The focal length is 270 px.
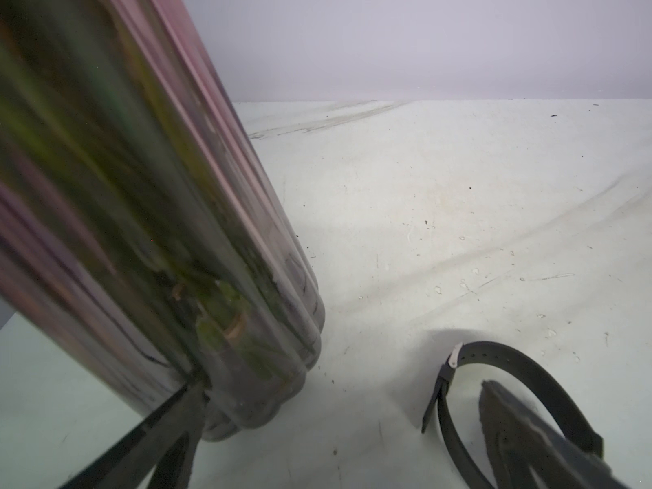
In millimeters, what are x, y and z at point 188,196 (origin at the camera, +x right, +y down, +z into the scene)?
(-37, -12, 78)

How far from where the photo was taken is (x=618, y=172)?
0.797 ft

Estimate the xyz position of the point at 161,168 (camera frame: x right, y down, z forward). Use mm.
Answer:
(-40, -18, 71)

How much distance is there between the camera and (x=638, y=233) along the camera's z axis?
199 millimetres

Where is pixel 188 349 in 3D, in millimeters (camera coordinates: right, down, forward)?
(-47, 34, 100)

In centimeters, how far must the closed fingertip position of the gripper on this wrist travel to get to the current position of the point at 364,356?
7.2

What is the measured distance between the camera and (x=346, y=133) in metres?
0.33

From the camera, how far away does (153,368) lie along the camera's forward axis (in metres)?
0.10

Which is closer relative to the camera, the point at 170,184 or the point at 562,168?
the point at 170,184

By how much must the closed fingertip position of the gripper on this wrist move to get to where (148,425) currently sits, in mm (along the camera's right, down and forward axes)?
(-53, -5, -19)

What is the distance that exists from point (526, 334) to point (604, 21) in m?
0.39

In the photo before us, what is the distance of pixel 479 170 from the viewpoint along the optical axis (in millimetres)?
263

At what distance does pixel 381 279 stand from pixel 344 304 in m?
0.03

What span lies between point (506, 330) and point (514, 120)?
26.8 cm

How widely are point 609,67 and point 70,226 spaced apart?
54.1 centimetres

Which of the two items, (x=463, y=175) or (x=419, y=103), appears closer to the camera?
(x=463, y=175)

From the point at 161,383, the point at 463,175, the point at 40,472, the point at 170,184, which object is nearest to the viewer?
the point at 170,184

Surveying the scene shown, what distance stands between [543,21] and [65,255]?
47.6 cm

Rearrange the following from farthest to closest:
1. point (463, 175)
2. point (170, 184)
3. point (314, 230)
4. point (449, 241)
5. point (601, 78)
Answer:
1. point (601, 78)
2. point (463, 175)
3. point (314, 230)
4. point (449, 241)
5. point (170, 184)

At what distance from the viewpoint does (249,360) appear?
12.3cm

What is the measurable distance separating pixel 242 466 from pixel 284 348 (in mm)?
61

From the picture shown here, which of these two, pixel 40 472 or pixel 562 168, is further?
pixel 562 168

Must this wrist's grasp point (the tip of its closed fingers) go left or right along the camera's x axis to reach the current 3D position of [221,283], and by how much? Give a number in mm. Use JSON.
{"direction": "left", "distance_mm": 42}

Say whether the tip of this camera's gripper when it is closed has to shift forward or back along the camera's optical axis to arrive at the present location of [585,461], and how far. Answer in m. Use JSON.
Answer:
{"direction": "back", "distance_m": 0.037}

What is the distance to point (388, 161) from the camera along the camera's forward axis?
0.932 ft

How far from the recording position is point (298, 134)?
33.2 cm

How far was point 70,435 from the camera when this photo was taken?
157 millimetres
